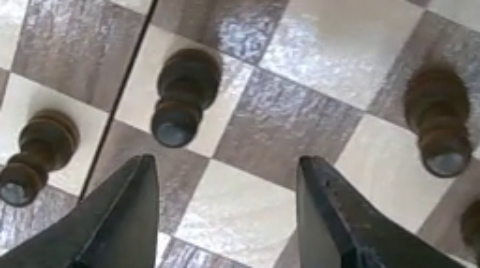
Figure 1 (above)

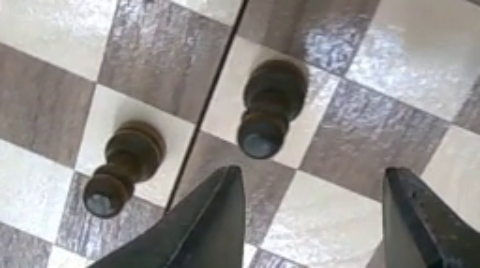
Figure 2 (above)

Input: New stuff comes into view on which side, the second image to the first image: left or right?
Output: Right
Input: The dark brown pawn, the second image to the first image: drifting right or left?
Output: Left
